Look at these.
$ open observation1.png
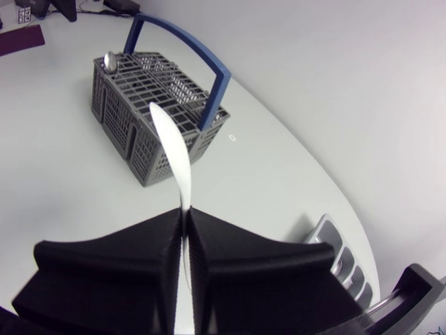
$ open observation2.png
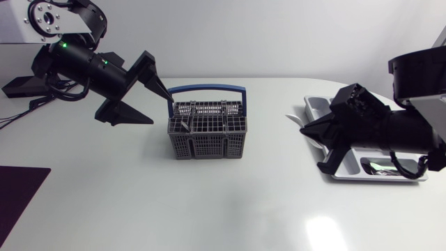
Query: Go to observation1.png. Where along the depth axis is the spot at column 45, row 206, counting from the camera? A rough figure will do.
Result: 22 cm
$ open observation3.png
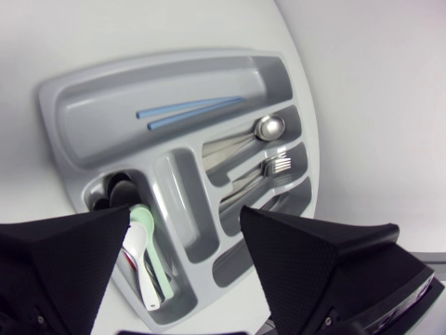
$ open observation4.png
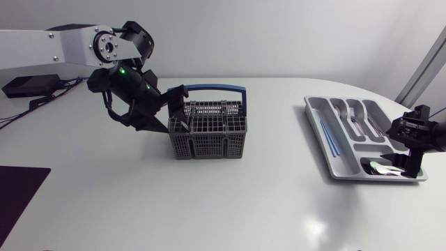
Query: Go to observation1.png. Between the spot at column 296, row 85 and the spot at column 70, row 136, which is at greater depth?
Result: The spot at column 296, row 85
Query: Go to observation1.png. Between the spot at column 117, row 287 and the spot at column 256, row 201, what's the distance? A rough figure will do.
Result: 41 cm
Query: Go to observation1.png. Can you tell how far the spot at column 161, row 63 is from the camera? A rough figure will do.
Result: 35 cm
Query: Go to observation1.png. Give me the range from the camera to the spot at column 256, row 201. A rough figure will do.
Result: 43 cm
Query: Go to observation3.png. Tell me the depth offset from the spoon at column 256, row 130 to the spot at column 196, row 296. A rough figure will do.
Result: -12 cm
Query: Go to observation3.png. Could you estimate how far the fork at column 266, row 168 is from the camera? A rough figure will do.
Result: 35 cm
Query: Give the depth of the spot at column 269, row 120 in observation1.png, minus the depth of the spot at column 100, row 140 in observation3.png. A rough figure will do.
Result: 49 cm
